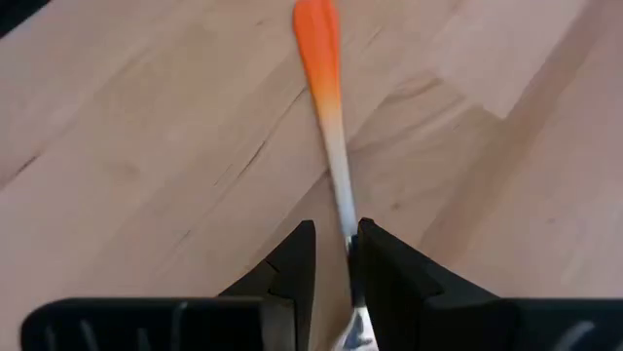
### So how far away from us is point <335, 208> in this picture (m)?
It's roughly 0.119 m from the lens.

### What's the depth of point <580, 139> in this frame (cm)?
About 13.0 cm from the camera.

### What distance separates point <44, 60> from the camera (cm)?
13.1 cm.

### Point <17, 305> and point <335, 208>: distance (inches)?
About 4.5 in apart.

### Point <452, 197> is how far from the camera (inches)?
The camera is 4.8 in from point <452, 197>.

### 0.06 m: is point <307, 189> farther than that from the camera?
Yes

